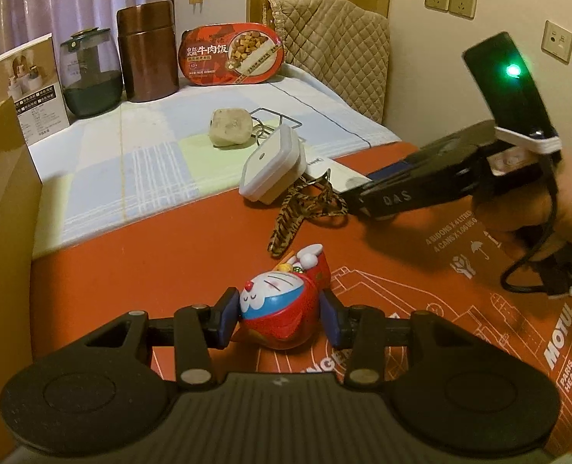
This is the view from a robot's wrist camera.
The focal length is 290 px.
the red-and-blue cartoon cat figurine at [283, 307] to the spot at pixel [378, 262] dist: 117 mm
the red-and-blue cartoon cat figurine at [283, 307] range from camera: 130 mm
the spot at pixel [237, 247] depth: 224 mm
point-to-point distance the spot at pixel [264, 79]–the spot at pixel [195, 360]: 557 mm
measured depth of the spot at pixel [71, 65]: 328 mm
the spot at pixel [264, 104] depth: 437 mm
